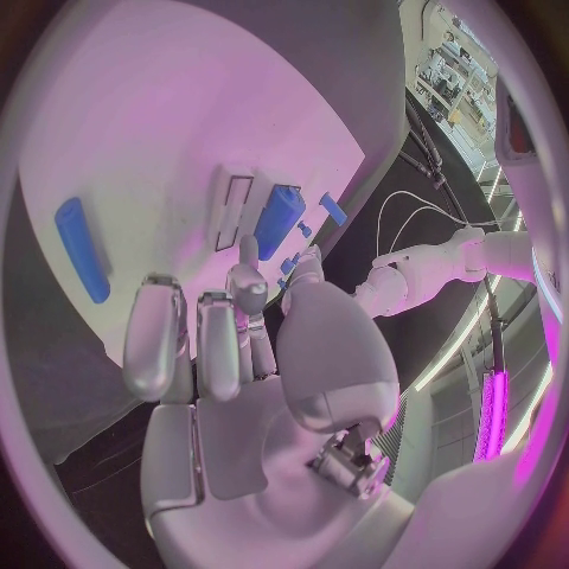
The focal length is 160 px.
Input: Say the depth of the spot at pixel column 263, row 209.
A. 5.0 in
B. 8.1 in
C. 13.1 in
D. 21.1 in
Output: A
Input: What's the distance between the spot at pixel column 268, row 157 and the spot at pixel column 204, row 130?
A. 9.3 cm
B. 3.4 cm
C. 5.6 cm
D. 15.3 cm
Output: C
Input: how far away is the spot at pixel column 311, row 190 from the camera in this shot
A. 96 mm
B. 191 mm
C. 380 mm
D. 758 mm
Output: B
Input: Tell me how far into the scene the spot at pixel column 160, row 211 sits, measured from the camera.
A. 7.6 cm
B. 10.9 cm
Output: A
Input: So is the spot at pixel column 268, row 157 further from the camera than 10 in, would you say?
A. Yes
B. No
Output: B
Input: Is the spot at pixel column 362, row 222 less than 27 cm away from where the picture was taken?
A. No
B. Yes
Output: A
